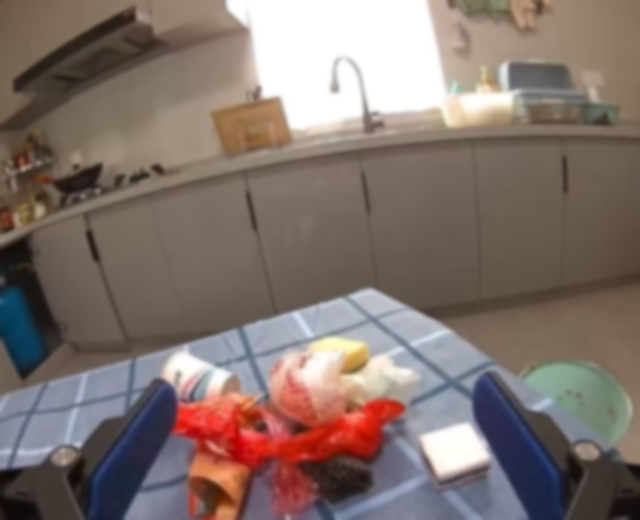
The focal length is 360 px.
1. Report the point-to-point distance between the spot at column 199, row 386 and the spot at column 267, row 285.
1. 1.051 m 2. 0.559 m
1.
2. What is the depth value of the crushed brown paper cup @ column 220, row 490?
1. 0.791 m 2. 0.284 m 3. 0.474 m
2.
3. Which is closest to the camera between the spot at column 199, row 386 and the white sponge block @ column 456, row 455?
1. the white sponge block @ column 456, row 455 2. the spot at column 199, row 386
1.
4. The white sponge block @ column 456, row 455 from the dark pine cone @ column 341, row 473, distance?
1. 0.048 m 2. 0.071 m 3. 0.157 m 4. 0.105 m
4.
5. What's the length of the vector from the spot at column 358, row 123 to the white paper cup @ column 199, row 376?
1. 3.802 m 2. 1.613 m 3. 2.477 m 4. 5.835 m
2.
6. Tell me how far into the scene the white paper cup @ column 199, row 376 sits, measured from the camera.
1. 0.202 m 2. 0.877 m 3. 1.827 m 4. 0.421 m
4.
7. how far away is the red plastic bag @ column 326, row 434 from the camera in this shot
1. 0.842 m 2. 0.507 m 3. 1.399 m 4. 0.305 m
4.
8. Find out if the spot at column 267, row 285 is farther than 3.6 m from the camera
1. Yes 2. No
2.
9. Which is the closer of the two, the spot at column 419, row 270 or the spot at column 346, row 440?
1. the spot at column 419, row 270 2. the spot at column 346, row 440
2.
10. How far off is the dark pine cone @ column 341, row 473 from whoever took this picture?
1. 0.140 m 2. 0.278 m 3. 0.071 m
2.
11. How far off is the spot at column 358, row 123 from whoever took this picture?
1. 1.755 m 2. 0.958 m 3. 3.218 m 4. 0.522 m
1.
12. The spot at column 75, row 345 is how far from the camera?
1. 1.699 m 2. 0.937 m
1.
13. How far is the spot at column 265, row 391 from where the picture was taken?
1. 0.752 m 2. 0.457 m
2.
